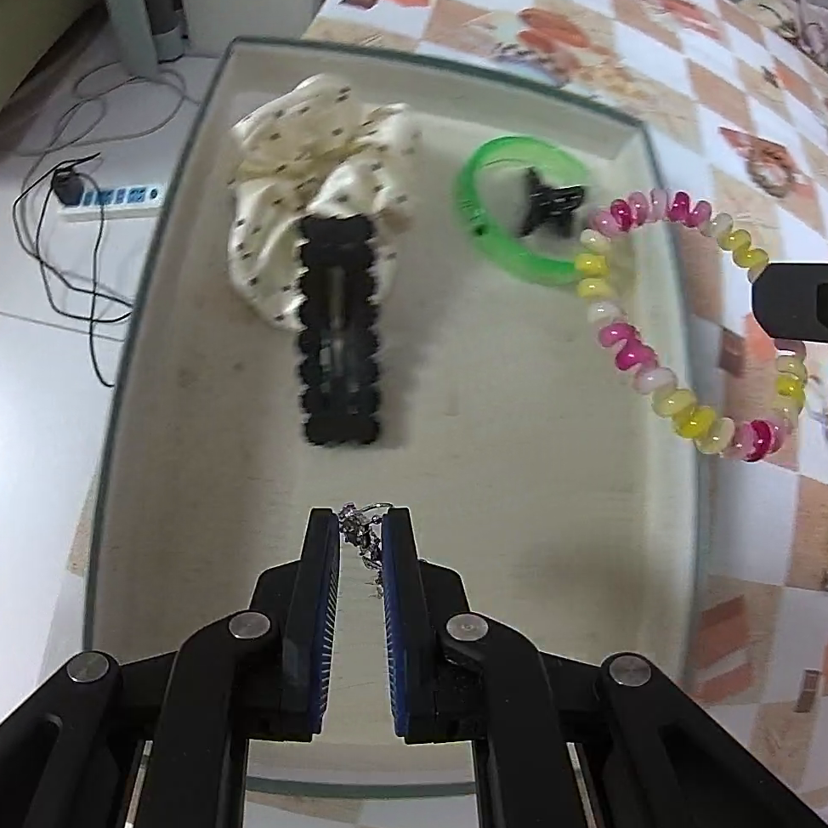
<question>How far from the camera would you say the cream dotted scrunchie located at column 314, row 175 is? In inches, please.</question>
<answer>7.4 in</answer>
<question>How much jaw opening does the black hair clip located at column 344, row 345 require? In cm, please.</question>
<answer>2.8 cm</answer>
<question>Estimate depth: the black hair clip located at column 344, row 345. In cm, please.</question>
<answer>18.5 cm</answer>
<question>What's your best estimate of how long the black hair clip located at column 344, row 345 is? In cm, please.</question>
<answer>8.1 cm</answer>
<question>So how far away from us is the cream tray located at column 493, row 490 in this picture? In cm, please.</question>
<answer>18.9 cm</answer>
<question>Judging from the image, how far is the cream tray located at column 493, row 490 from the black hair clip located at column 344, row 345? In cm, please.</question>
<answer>7.6 cm</answer>
